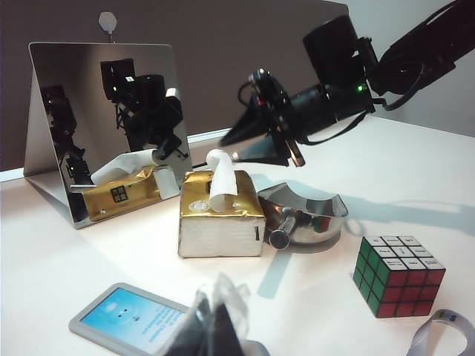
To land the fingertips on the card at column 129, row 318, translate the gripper 9.6 cm to the left, 18.3 cm down and 14.3 cm forward.
